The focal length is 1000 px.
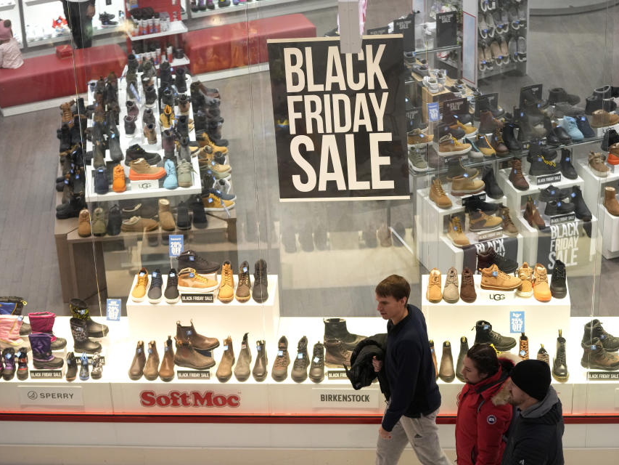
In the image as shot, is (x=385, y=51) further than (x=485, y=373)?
Yes

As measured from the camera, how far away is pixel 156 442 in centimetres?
531

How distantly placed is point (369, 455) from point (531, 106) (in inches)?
85.3

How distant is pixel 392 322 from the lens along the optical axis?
167 inches

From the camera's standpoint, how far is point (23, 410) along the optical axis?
5.35 m

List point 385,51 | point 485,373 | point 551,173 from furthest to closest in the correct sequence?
point 551,173 > point 385,51 > point 485,373

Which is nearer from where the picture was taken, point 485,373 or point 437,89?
point 485,373

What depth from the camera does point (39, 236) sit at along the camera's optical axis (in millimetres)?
6426

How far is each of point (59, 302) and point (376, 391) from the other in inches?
87.2

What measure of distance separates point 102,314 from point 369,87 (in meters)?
2.12

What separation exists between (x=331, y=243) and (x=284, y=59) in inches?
54.7

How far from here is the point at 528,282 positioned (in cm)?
535

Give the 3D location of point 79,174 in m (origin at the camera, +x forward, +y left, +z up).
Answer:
(6.26, 1.45, 0.37)

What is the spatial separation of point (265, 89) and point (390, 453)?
1.89 meters

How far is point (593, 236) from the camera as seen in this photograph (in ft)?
18.4

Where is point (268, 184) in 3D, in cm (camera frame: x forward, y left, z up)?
(533, 22, 25)

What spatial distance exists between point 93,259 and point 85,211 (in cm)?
29

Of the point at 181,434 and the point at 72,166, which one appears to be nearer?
the point at 181,434

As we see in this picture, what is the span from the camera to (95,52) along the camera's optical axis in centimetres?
524

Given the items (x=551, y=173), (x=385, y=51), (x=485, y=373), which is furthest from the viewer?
(x=551, y=173)

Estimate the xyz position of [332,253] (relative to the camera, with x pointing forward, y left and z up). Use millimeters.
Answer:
(6041, -141, -125)

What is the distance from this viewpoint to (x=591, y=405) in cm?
521

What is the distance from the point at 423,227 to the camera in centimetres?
590
